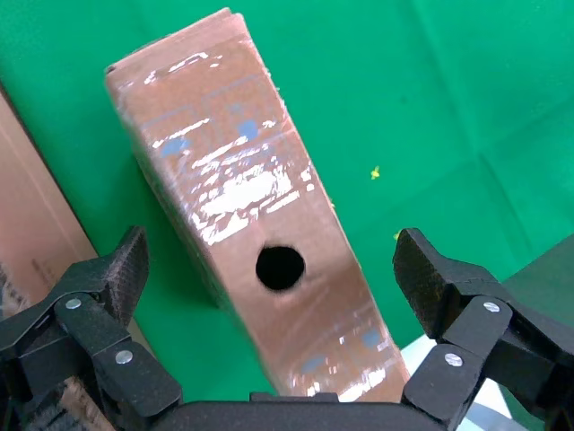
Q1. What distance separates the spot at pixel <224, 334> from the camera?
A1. ~37.0 centimetres.

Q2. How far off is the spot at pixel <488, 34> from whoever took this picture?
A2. ~43.1 centimetres.

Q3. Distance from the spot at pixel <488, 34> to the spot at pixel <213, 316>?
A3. ~40.7 centimetres.

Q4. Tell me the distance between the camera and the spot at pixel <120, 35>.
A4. ~30.1 centimetres.

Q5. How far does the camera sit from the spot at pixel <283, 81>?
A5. ~36.0 centimetres.

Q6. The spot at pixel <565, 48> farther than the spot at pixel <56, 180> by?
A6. ~16.7 centimetres.

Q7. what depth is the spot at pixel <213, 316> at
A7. ~36.4 centimetres.

